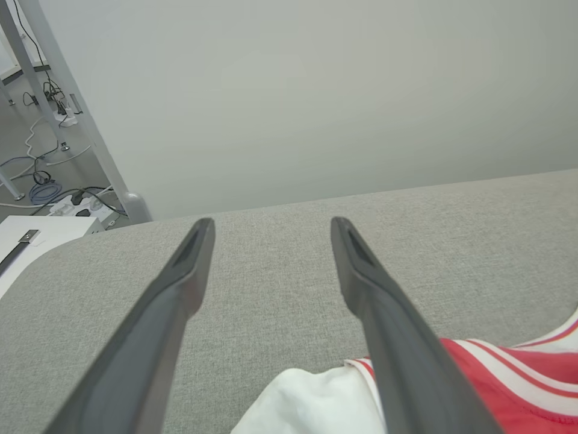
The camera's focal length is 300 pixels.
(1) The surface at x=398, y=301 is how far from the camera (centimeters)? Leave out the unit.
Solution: 7.3
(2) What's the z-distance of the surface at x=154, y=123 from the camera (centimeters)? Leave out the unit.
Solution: 49.0
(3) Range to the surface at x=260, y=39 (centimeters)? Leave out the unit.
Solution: 42.3
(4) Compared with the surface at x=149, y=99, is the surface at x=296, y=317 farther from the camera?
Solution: Nope.
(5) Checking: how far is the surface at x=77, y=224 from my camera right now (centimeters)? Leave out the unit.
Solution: 64.4
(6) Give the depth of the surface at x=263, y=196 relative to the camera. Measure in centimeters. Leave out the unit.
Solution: 63.1
